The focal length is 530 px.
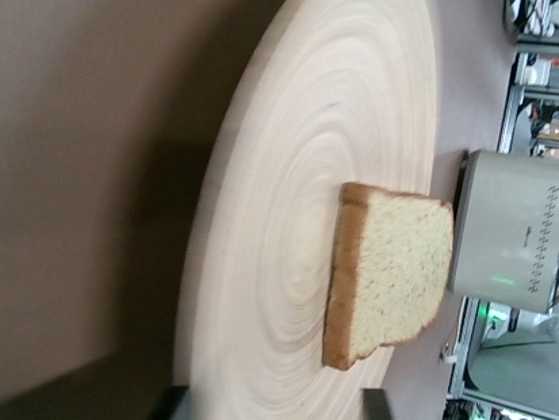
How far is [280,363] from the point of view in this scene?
267 mm

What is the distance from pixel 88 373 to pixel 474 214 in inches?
29.56

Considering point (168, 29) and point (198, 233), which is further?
point (168, 29)

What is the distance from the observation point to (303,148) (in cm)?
24.4

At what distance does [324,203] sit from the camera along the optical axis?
0.287m

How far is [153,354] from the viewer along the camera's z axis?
20.2 centimetres

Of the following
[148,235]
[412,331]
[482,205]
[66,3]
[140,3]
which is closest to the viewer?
[66,3]

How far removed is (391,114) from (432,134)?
0.101 m

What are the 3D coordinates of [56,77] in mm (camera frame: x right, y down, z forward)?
(-60, -36, 145)

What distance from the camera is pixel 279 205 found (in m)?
0.236

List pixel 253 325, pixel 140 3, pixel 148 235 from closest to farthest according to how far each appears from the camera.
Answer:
pixel 140 3, pixel 148 235, pixel 253 325

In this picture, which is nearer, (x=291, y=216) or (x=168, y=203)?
(x=168, y=203)

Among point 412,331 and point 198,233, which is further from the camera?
point 412,331

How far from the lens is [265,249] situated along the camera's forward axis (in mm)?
231

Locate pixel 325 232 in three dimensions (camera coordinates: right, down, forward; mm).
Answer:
(26, 13, 296)

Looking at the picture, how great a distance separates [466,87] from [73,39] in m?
0.704

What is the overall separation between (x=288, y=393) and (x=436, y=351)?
31.17 inches

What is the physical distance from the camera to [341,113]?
274 millimetres

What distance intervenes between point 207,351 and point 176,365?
0.033 ft

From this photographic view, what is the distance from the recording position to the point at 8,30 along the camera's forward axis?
131 mm

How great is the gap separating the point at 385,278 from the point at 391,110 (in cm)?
11.0

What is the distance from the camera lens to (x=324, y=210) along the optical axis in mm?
289

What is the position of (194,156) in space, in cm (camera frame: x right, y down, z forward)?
(-3.2, -2.0, 20.2)
